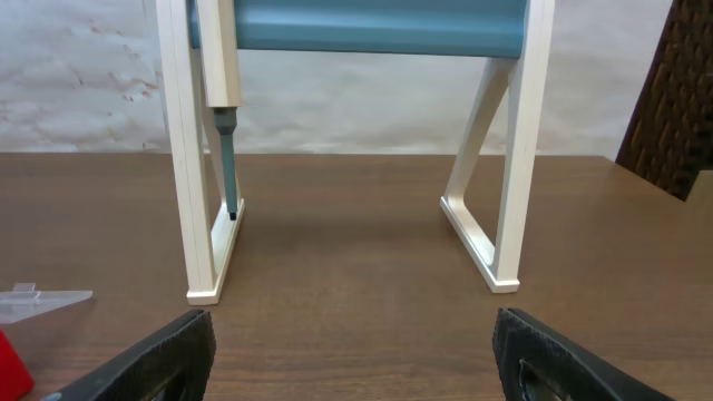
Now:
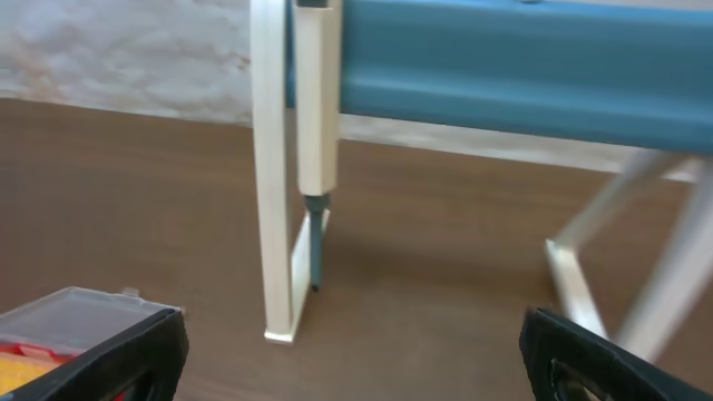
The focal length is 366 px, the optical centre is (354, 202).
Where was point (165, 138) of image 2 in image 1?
[62, 168]
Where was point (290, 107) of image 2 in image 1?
[195, 48]
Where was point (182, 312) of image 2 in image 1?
[93, 295]
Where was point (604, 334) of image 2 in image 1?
[493, 248]
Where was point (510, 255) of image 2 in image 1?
[412, 213]
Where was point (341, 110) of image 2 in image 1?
[238, 46]
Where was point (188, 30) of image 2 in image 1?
[87, 60]
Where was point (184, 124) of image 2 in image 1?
[84, 156]
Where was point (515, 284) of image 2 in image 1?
[419, 231]
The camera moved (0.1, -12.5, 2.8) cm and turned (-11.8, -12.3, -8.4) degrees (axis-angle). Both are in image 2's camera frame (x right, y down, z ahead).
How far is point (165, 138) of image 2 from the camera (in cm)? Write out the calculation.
In image 1: (62, 168)
Lens distortion: small
With the camera's turn undone = (62, 168) rotated by (11.8, 12.3, 8.4) degrees = (175, 65)
Shift in y = 65 - 138 = -73 px
Pixels from centre = 65 - 202 = -137 px
Depth = (focal length × move down - pixels from centre × move ahead) / shift = (366 × (-12.5) - (-137) × 2.8) / (-73) = (-4575 - (-383.6)) / (-73) = -4191.4 / (-73) = 57.4 cm
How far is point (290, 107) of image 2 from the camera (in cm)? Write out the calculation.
In image 1: (195, 48)
Lens distortion: small
With the camera's turn undone = (195, 48) rotated by (11.8, 12.3, 8.4) degrees = (299, -55)
Shift in y = -55 - 107 = -162 px
Pixels from centre = -55 - 202 = -257 px
Depth = (focal length × move down - pixels from centre × move ahead) / shift = (366 × (-12.5) - (-257) × 2.8) / (-162) = (-4575 - (-719.6)) / (-162) = -3855.4 / (-162) = 23.8 cm
